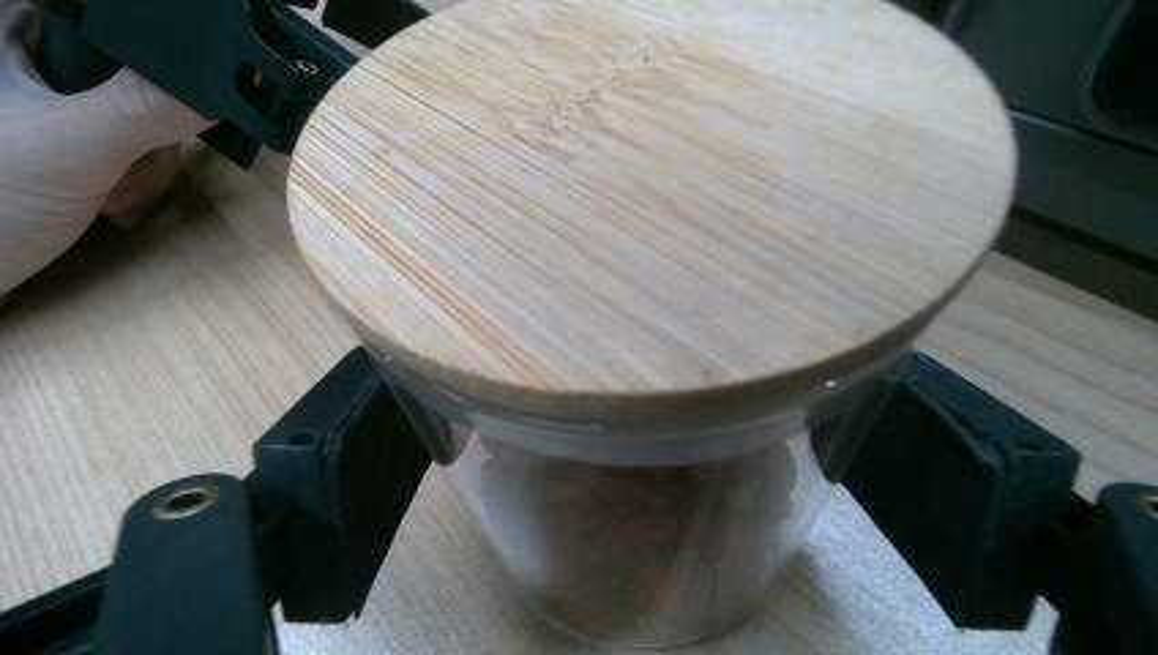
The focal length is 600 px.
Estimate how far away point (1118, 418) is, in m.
0.12
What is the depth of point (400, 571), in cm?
11.7
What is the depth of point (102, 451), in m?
0.14
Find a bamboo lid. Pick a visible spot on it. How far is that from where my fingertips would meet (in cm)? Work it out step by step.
Where the fingertips would meet: at (624, 361), depth ≈ 11.2 cm
Bamboo lid: at (654, 192), depth ≈ 5.4 cm
Ahead = object depth - fingertip depth = 5.4 - 11.2 = -5.8 cm
Right of the fingertips ≈ -0.2 cm
Down from the fingertips ≈ -1.9 cm
Distance = sqrt(ahead^2 + right^2 + down^2) = sqrt((-5.8)^2 + (-0.2)^2 + (-1.9)^2) = 6.1 cm
